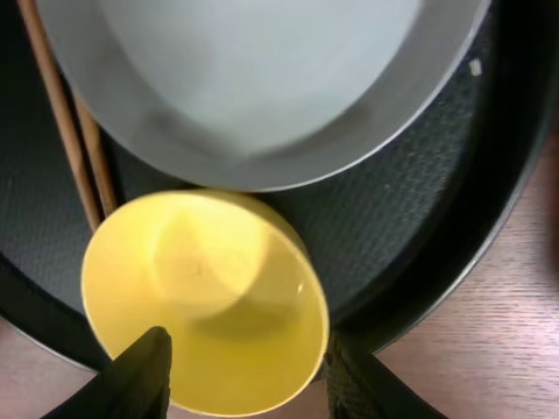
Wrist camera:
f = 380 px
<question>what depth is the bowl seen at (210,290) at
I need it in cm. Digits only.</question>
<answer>22</answer>
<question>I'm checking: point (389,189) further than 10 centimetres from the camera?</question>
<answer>Yes.</answer>
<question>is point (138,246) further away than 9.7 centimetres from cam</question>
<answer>Yes.</answer>
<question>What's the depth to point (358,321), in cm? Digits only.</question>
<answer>21</answer>
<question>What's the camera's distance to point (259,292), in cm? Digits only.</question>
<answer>21</answer>
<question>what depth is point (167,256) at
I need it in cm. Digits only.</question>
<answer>21</answer>
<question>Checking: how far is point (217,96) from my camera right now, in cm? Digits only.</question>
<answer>18</answer>
